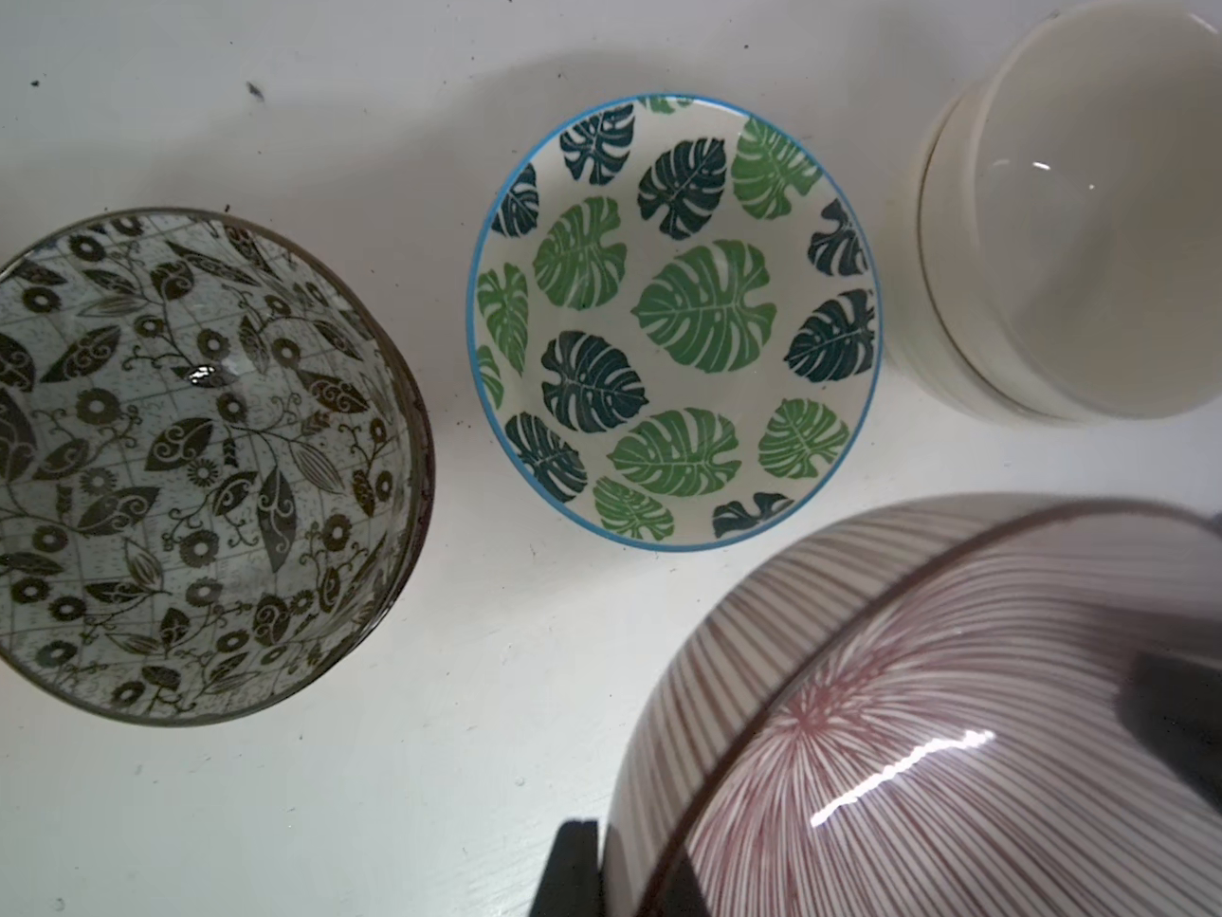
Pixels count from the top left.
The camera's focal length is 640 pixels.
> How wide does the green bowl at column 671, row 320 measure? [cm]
12.1
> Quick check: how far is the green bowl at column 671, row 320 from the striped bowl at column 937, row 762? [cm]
15.3
